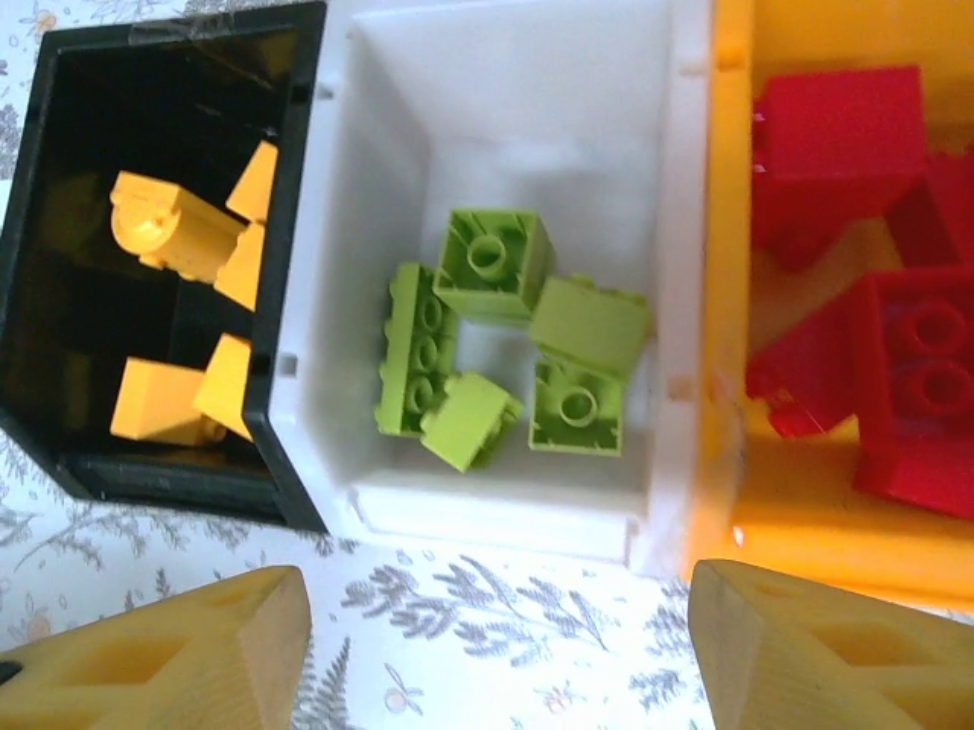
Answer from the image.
1. Turn the picture a quarter turn counterclockwise: would the long lime green lego near (420, 327) be above or below the lime green brick near (589, 327)?
Below.
2. On a mirror-reversed display of this view, which side of the long lime green lego near (420, 327) would the lime green brick near (589, 327) show up on, right or left?
Left.
